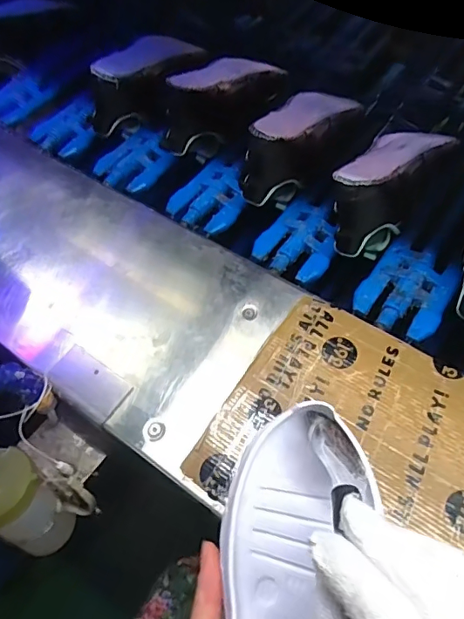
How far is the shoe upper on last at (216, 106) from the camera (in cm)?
68.1
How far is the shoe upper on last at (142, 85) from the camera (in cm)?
72.0
